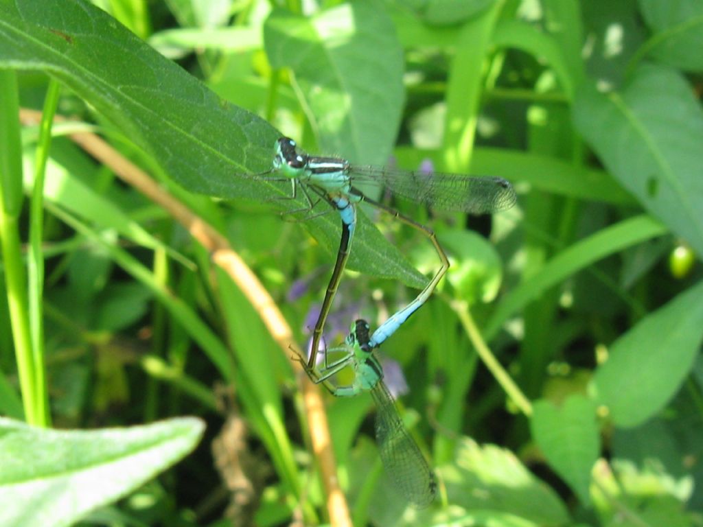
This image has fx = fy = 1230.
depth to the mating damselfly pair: 13.1 centimeters
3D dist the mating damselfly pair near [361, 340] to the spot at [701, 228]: 4.7 centimeters
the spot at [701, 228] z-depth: 15.0 centimeters
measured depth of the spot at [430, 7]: 15.5 centimeters
